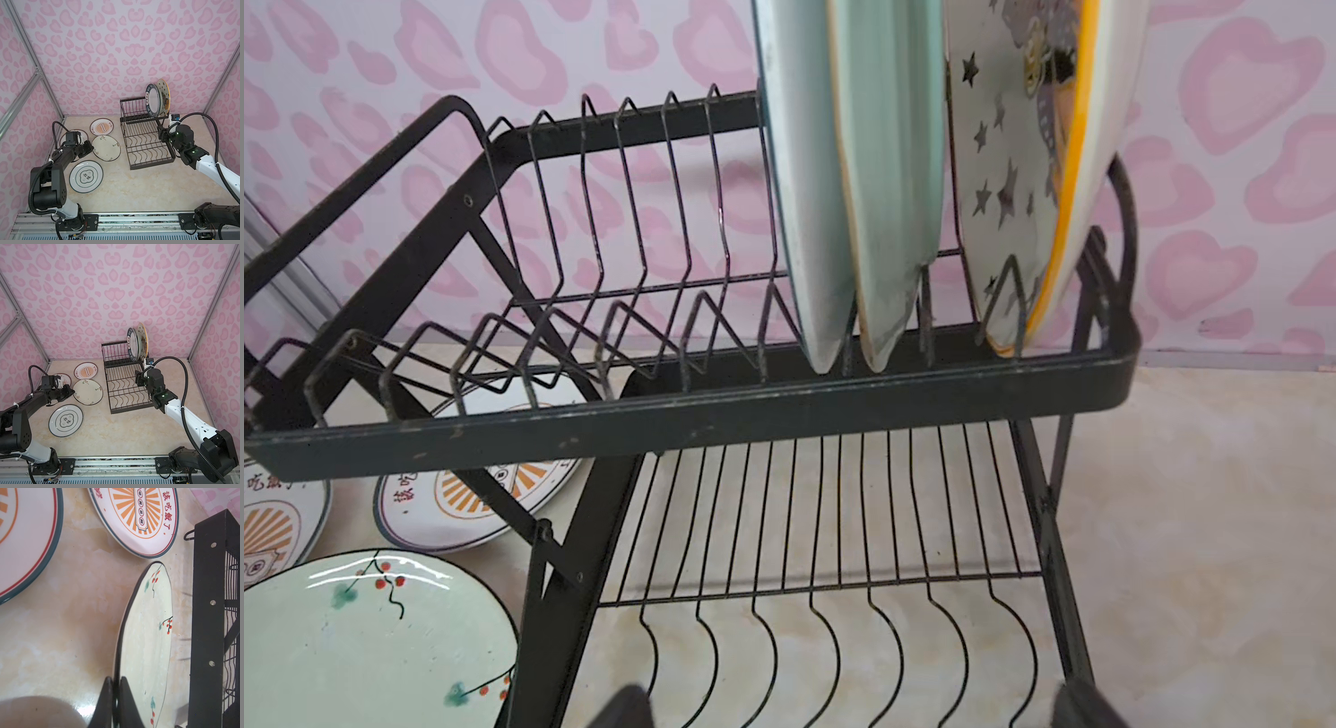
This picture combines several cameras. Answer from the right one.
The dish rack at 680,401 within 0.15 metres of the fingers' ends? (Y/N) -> Y
